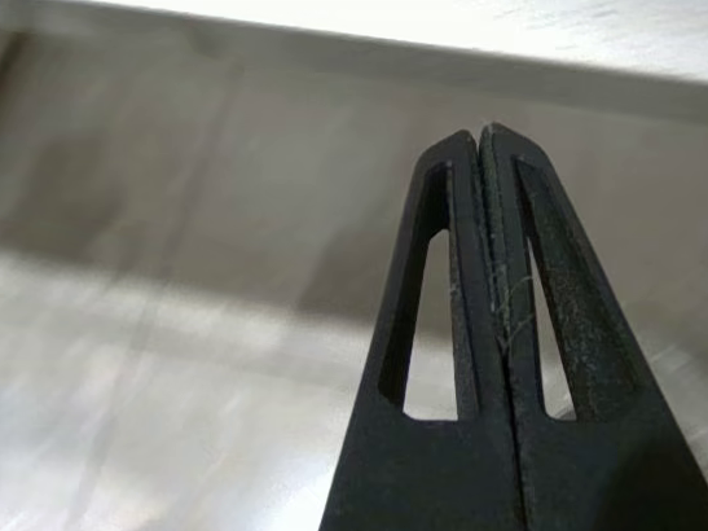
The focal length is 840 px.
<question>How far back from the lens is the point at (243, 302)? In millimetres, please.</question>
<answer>1281 millimetres.</answer>
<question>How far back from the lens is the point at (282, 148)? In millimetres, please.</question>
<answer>1372 millimetres.</answer>
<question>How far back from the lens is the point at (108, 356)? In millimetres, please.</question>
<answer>1279 millimetres.</answer>
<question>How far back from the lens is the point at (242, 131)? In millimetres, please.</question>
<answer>1395 millimetres.</answer>
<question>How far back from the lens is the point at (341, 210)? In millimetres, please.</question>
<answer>1317 millimetres.</answer>
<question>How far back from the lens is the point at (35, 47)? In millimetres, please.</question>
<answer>1520 millimetres.</answer>
